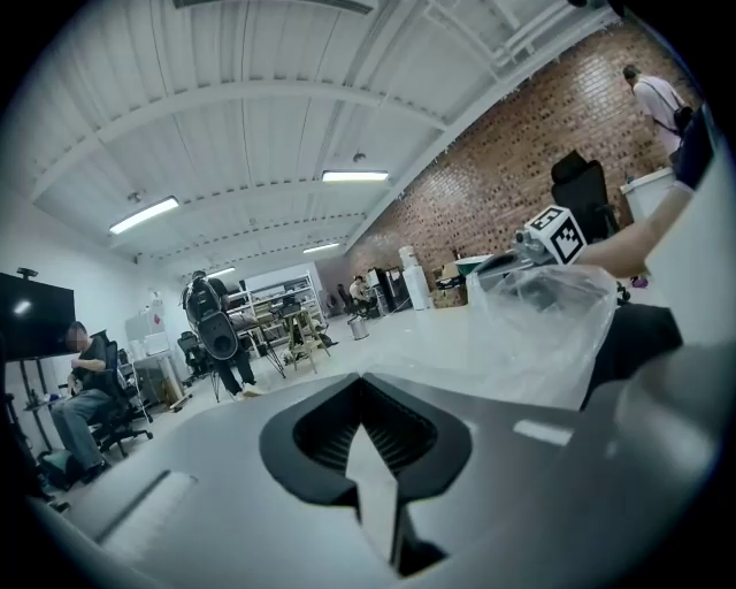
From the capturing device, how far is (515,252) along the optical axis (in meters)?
0.233

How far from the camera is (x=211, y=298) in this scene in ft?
4.547

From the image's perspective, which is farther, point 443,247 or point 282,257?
point 282,257

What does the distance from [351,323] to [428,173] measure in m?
2.966

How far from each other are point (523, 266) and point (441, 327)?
1.899 m

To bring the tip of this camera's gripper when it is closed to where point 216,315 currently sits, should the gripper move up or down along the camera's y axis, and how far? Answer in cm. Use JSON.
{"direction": "down", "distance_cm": 16.8}

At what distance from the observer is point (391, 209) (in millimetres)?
3758

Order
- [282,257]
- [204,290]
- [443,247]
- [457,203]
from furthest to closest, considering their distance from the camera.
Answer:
1. [282,257]
2. [443,247]
3. [457,203]
4. [204,290]

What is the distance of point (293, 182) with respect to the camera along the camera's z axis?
8.577ft

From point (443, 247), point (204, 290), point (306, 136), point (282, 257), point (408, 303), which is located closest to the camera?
point (204, 290)

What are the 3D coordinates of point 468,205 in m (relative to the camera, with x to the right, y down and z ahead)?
(1.631, -1.339, 2.257)

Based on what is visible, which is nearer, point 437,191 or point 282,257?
point 437,191

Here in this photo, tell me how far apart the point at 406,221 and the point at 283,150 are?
262.7 centimetres

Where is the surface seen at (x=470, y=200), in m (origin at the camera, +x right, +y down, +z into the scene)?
(1.644, -1.391, 2.199)

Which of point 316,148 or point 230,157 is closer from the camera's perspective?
point 230,157

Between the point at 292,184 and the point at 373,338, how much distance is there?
286.6 cm

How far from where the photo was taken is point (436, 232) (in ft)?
9.642

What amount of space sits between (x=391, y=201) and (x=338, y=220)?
1.544 m

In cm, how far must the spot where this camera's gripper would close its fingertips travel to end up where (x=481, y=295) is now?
21.2

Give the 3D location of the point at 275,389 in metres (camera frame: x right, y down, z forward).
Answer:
(-0.917, 1.028, 1.591)

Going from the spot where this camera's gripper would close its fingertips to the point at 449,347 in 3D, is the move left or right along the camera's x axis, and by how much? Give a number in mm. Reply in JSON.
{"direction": "right", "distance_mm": 721}

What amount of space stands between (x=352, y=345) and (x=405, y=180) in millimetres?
3280

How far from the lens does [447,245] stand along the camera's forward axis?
2.819 meters

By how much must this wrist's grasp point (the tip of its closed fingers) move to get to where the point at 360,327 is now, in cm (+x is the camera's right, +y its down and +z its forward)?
(-3.5, 49.5, 258.9)

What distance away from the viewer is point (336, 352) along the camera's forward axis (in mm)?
2340

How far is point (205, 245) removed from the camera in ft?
10.117

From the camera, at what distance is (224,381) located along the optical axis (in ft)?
4.663
